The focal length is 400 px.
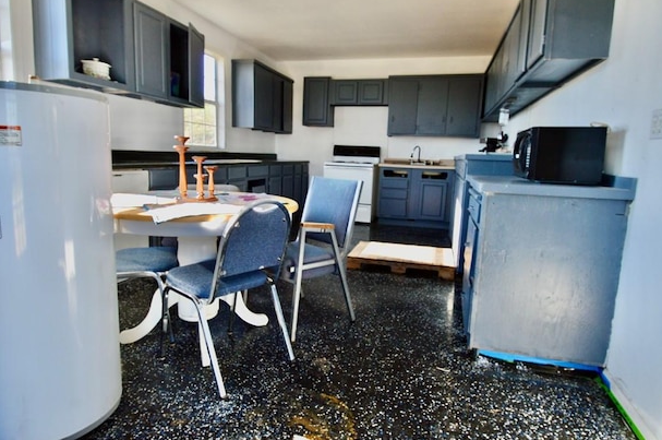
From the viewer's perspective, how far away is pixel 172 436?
55.6 inches

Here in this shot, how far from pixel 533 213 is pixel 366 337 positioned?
3.54 ft

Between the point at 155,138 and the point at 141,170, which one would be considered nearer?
the point at 141,170

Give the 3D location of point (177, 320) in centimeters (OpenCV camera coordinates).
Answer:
(-91, 59, 233)

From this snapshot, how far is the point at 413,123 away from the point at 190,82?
139 inches

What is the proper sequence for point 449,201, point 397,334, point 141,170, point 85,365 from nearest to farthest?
point 85,365
point 397,334
point 141,170
point 449,201

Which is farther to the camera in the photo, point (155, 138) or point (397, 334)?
point (155, 138)

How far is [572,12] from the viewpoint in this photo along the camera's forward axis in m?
2.04

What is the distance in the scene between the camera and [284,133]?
661 centimetres

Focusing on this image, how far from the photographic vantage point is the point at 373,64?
6302 millimetres

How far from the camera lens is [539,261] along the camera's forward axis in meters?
1.88

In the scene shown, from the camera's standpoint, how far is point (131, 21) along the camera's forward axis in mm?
2987

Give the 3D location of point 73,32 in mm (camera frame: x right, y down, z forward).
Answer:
(-1814, -1322, 2772)

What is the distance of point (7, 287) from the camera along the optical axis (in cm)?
118

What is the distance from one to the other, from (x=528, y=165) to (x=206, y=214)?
1.63 m

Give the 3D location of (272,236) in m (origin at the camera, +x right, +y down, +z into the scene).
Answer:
(-0.25, 0.07, 1.71)

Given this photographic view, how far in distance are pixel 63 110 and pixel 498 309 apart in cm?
196

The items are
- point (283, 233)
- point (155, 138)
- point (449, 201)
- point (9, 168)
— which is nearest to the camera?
point (9, 168)

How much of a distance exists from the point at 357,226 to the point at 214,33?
308 cm

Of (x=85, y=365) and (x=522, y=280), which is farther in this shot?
(x=522, y=280)

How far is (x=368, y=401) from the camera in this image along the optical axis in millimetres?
1650

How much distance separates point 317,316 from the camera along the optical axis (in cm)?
250

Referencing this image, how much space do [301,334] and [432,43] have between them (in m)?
4.55
